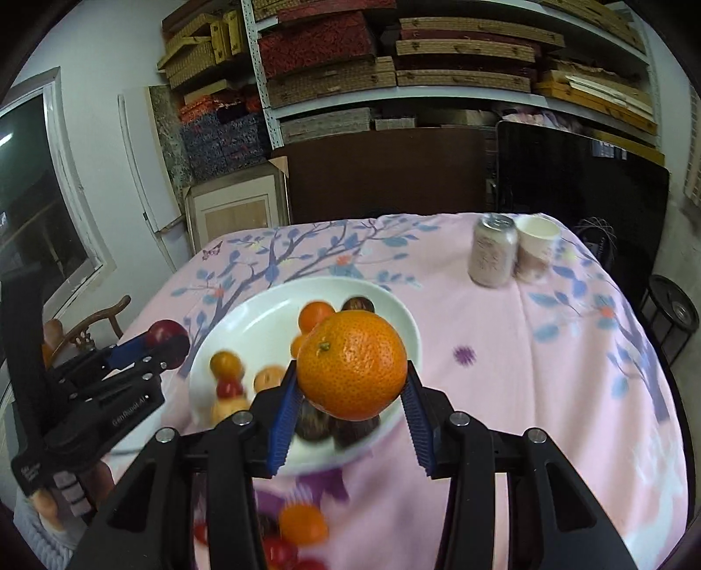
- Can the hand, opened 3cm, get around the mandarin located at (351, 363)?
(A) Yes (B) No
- (B)
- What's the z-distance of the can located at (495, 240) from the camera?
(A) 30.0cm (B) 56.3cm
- (A)
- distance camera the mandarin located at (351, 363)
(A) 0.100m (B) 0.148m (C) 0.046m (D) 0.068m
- (A)
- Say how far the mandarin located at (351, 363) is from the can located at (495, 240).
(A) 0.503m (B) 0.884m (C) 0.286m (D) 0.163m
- (C)
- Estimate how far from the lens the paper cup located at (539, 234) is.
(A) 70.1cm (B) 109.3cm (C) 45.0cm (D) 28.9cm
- (D)
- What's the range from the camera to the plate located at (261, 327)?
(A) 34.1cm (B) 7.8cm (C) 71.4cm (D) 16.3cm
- (A)
